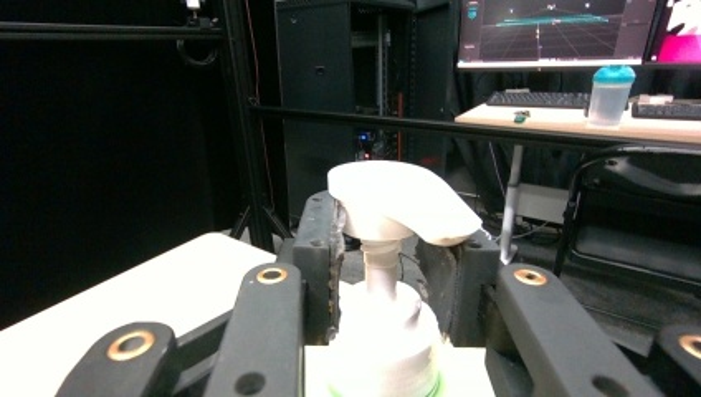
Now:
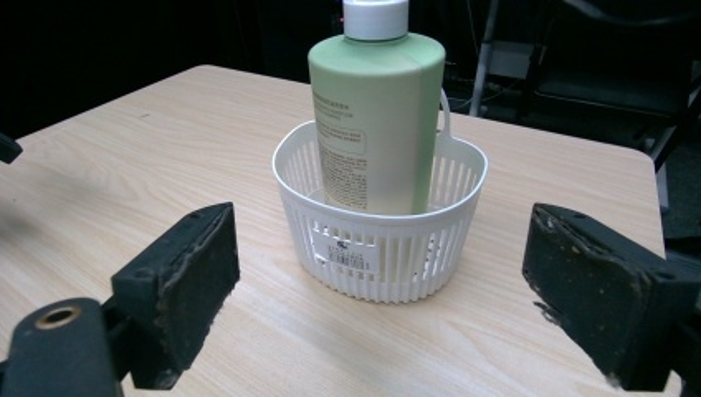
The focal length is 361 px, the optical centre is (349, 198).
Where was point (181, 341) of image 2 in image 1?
on the gripper
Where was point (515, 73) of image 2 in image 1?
[544, 216]
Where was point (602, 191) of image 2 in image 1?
out of view
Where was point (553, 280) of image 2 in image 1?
on the gripper
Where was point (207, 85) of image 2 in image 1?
[209, 266]
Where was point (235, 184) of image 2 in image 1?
out of view
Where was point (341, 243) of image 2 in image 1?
out of view
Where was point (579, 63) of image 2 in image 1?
[619, 222]
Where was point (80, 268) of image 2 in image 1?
out of view
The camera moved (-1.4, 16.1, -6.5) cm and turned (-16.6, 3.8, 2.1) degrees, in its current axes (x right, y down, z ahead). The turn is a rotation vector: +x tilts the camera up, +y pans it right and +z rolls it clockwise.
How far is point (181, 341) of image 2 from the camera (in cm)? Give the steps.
In image 1: it moves with the camera, so can't triangulate
Depth by eye ≈ 6.8 cm
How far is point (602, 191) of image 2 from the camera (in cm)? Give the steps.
In image 1: out of view, so can't triangulate
Depth by eye ≈ 38.5 cm
